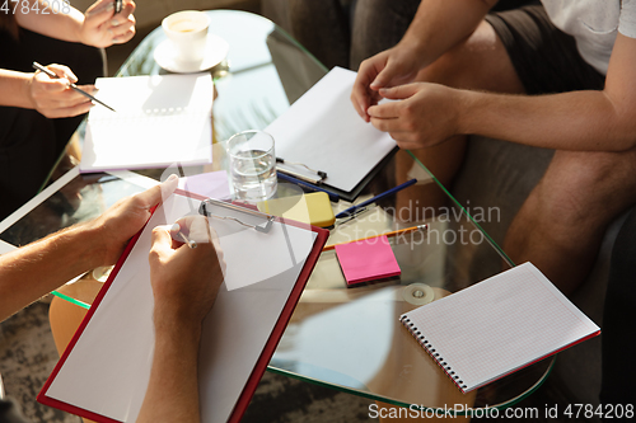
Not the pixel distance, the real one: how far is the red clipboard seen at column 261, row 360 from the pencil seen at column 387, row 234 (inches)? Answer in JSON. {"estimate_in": 11.6}
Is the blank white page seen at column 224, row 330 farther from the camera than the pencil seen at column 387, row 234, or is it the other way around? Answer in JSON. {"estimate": "pencil"}
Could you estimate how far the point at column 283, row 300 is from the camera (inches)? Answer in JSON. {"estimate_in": 34.8}
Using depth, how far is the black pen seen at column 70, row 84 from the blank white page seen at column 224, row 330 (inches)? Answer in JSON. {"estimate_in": 21.5}
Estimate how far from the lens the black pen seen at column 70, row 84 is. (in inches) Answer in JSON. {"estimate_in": 46.2}
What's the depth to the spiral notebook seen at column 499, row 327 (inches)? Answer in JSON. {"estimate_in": 35.7}
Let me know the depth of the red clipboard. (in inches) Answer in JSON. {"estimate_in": 33.0}
